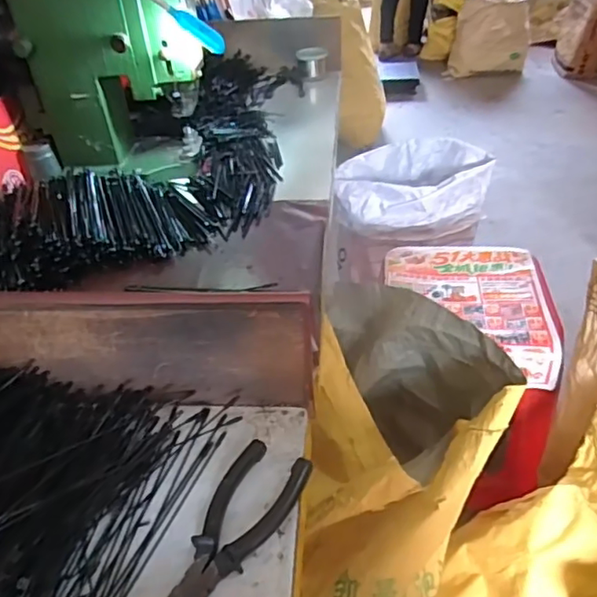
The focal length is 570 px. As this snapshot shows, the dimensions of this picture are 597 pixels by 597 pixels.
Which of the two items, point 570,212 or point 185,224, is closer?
point 185,224

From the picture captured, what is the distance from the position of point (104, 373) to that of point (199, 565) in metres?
0.217

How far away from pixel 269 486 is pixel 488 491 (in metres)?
0.836

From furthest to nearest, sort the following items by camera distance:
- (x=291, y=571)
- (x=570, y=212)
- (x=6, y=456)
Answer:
(x=570, y=212) → (x=6, y=456) → (x=291, y=571)

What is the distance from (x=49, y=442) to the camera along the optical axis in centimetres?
48.8

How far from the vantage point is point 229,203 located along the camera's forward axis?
87.1cm

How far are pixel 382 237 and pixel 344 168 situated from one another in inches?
9.68

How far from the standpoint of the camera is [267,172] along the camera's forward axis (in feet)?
3.112

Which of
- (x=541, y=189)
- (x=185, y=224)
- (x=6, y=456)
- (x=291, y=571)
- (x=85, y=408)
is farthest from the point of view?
(x=541, y=189)

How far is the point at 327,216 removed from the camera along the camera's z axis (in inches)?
32.37

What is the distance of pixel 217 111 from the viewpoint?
3.687ft

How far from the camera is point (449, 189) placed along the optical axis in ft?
5.028

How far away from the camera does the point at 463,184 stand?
60.89 inches

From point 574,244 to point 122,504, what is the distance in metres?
2.257

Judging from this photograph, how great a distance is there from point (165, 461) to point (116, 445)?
0.046 m

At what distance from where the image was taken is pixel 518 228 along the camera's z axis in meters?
2.395

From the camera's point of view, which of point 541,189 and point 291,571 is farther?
point 541,189

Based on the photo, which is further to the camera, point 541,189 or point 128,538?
point 541,189

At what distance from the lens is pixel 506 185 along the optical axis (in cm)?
263.5

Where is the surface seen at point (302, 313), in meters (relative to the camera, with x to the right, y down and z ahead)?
(0.004, 0.013, 0.483)

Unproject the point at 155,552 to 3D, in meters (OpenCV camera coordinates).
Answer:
(-0.110, 0.195, 0.425)

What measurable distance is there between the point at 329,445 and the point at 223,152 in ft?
1.748

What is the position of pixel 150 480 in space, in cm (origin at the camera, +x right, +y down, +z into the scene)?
(-12.8, 15.7, 48.3)
